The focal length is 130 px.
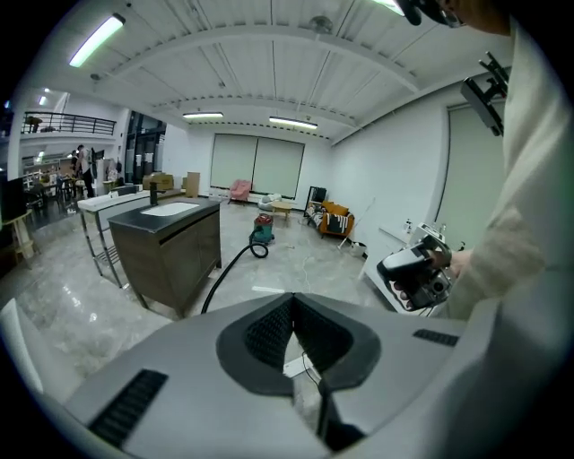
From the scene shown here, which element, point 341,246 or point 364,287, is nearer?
point 364,287

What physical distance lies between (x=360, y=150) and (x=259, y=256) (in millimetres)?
3022

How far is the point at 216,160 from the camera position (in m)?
4.620

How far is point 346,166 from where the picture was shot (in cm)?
323.2

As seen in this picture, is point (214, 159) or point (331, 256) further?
point (214, 159)

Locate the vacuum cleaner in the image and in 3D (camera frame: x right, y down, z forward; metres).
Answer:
[263,228], at (-0.408, -0.004, 2.131)

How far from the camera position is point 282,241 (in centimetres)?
242.8

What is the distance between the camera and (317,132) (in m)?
3.998

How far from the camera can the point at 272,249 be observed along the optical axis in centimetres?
208.7

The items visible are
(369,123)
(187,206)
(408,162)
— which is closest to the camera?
(187,206)

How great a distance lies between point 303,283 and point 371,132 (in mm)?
3010

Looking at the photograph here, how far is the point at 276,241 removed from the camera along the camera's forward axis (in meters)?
2.394

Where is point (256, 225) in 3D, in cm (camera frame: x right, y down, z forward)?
(-52.5, -4.7, 213.0)

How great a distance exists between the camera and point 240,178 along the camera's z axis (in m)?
4.897

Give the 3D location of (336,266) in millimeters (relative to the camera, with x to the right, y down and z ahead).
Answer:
(689, 554, 1860)

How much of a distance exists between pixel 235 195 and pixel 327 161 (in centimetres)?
368.5

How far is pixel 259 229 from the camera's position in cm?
212.6

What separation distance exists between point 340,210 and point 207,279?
281.8 centimetres
